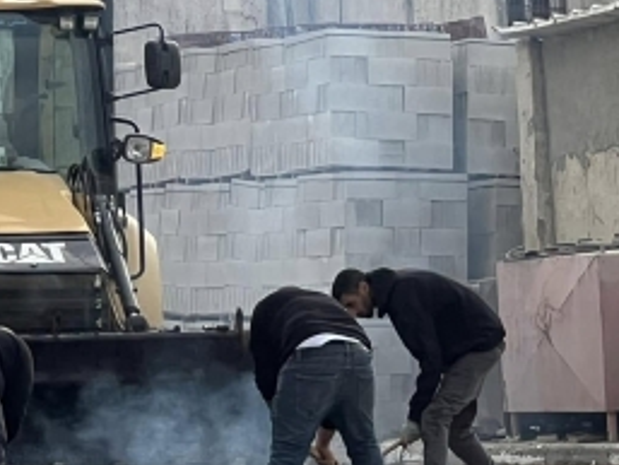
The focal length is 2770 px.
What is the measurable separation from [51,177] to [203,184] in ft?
45.1

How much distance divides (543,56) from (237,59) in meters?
3.23

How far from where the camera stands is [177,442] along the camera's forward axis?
1518cm

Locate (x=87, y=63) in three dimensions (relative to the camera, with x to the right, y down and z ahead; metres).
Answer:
(-1.31, -1.00, 16.43)

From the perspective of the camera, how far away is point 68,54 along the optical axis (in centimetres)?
1643

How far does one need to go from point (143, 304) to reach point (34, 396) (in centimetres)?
137

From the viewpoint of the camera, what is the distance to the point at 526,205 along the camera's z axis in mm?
29442

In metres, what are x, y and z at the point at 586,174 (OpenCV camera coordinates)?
(2.86, -0.60, 28.71)

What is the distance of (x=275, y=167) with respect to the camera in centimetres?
2898

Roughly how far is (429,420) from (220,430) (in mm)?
1163

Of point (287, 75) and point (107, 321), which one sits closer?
point (107, 321)

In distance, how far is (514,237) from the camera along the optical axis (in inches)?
1183

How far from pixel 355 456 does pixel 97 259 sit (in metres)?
2.34

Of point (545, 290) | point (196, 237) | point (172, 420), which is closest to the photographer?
point (172, 420)

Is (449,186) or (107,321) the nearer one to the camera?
(107,321)

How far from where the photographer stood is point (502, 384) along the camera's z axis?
87.6ft

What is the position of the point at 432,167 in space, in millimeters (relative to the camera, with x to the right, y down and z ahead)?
(1291, -682, 29162)

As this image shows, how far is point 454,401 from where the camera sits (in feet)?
49.6

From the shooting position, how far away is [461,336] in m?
15.0

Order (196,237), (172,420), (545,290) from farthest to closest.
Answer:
(196,237) → (545,290) → (172,420)

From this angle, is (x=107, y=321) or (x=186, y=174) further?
(x=186, y=174)

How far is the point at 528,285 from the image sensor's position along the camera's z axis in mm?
25467

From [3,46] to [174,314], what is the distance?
1362cm
